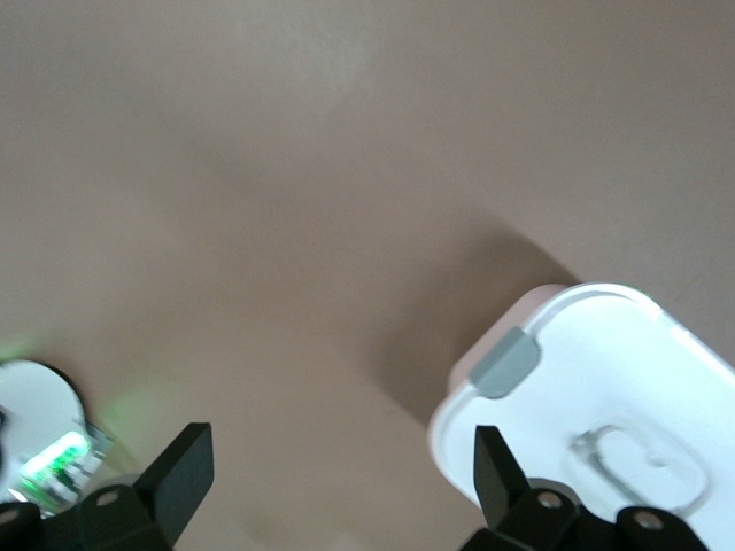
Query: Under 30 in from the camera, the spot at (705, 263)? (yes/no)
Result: Yes
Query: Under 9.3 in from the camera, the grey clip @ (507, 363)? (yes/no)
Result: No
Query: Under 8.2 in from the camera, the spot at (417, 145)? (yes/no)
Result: No
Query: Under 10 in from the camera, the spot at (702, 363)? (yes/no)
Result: No
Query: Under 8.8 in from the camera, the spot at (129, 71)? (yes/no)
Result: No
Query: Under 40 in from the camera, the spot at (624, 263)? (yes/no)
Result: Yes
